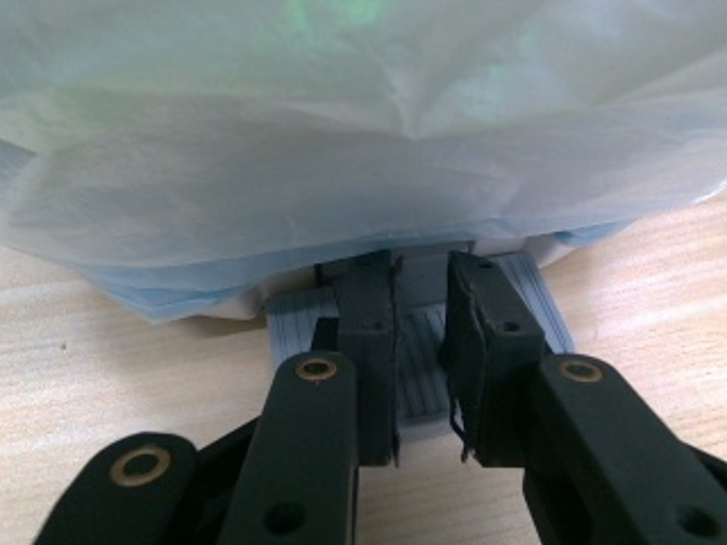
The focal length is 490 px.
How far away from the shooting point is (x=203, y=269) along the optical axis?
0.313 ft

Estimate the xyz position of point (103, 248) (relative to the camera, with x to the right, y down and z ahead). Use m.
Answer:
(-0.041, -0.004, 0.079)

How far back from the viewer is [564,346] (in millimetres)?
95

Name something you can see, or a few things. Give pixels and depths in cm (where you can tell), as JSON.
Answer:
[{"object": "pedal", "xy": [414, 341], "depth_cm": 10.2}, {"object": "white bag", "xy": [353, 137]}]

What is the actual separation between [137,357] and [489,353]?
3.66 inches

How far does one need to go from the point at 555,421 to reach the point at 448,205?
4.2cm

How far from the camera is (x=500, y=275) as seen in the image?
0.089 m

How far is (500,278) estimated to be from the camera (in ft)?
0.292

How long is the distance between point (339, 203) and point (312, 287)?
0.122 ft

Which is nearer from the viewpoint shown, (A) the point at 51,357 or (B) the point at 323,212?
(B) the point at 323,212

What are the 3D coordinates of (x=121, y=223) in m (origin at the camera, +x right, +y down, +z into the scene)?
(-0.036, -0.007, 0.074)

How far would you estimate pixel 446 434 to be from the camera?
103mm

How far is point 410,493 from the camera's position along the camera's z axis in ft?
0.352

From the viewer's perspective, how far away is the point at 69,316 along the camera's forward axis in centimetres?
13.3

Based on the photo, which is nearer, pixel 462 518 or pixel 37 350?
pixel 462 518

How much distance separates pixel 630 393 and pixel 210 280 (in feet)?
0.249

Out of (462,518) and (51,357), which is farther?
(51,357)

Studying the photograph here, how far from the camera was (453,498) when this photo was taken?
10.7cm
